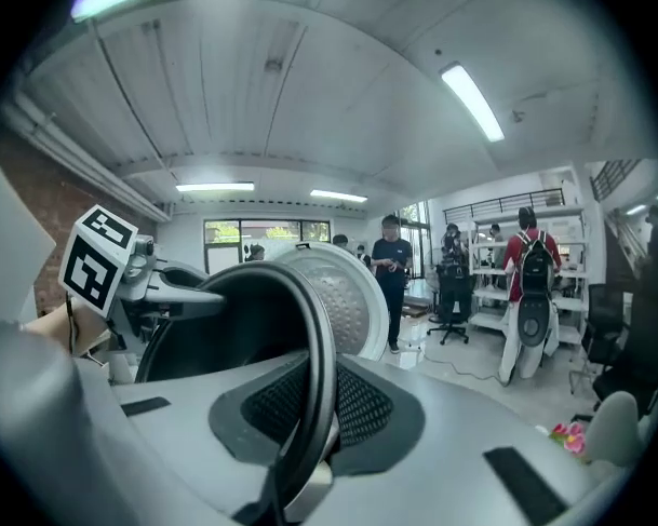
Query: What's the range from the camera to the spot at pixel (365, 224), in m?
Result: 5.26 m.
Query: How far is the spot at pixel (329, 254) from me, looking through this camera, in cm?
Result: Depth: 27 cm.
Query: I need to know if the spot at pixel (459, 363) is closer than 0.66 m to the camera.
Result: No.
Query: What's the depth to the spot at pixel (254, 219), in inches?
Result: Roughly 155 in from the viewpoint.
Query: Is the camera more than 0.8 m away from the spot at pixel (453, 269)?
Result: Yes.
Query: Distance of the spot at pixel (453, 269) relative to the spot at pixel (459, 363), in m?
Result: 1.22 m
